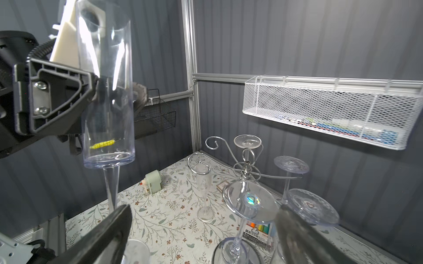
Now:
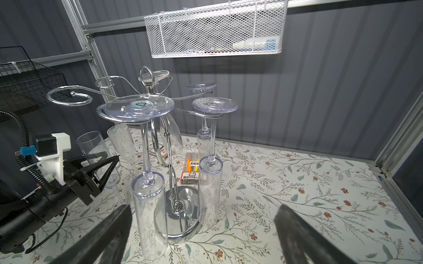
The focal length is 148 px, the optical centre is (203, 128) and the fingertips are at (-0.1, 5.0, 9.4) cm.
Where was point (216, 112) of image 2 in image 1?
[312, 222]
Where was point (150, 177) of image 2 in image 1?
[238, 247]
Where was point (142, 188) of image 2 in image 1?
[232, 257]
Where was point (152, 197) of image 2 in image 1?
out of view
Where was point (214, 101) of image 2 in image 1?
[309, 201]
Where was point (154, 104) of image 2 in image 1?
[260, 202]
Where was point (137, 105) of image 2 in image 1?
[248, 199]
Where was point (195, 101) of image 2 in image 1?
[290, 195]
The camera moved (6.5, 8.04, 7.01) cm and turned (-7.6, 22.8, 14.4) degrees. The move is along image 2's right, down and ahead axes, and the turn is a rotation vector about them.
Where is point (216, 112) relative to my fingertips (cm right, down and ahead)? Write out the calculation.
Match in image 1: (312, 222)
Lens distortion: small, but non-square pixels can throw off triangulation
Depth by eye ~ 19.7 cm
Right of the camera = (x - centre x) * depth / focal length = (216 - 203) * 19.7 / 148 = 1.7 cm
Down from the camera = (y - centre y) * depth / focal length = (112 - 128) * 19.7 / 148 = -2.1 cm
Offset = (right, down, depth) - fingertips = (1.7, -2.1, 19.7) - (-0.1, 5.0, 9.4) = (1.8, -7.1, 10.3) cm
Would the fingertips close on that exact spot? no
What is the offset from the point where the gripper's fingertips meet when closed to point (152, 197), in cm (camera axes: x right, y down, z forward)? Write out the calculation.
Match in image 1: out of view, so can't triangulate
Depth by eye ~ 19.7 cm
Right of the camera ~ -6.8 cm
Down from the camera ~ 8.6 cm
Offset = (right, down, depth) - fingertips = (-6.8, 8.6, 19.7) - (-0.1, 5.0, 9.4) = (-6.7, 3.6, 10.3) cm
Would the fingertips close on that exact spot? no
